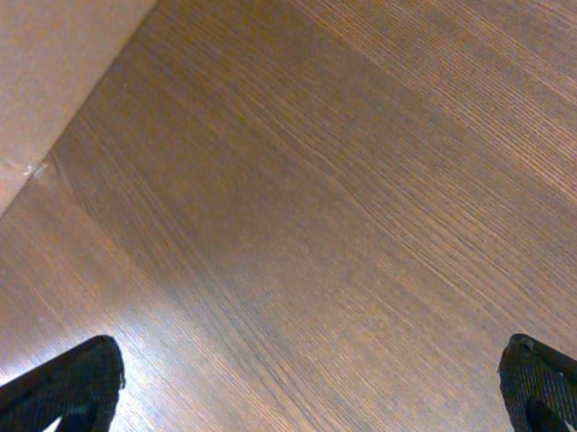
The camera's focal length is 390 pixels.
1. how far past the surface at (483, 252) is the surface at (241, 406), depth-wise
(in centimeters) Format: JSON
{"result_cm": 4.8}
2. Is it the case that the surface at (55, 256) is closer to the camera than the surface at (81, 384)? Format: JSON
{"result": false}
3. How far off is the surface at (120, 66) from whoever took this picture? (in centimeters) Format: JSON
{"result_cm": 41.3}
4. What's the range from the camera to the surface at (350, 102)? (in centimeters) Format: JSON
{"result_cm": 33.8}
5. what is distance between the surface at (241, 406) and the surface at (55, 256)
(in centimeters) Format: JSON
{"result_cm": 24.5}
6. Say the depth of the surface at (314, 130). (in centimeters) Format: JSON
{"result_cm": 34.5}
